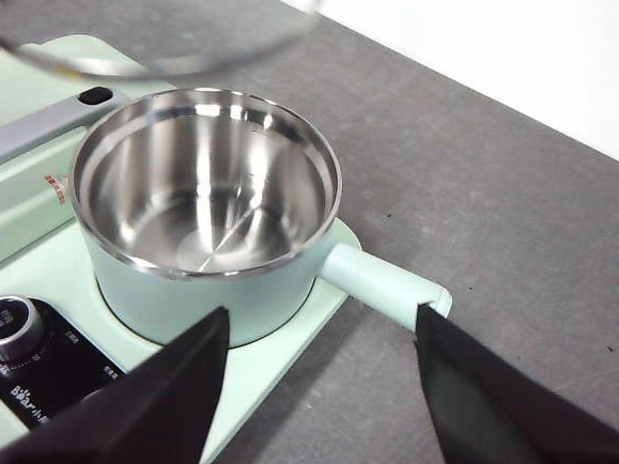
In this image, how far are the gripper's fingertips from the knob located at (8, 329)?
230 mm
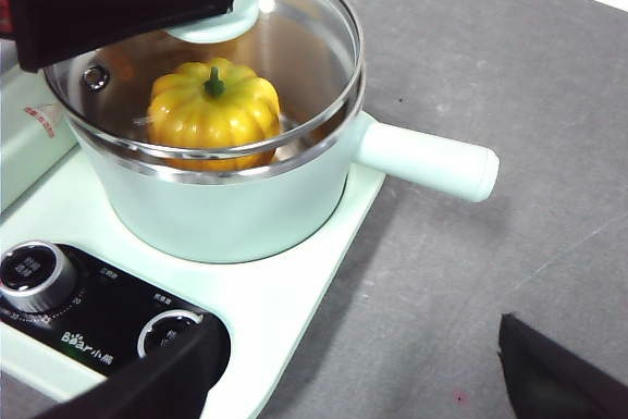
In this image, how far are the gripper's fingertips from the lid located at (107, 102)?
217 mm
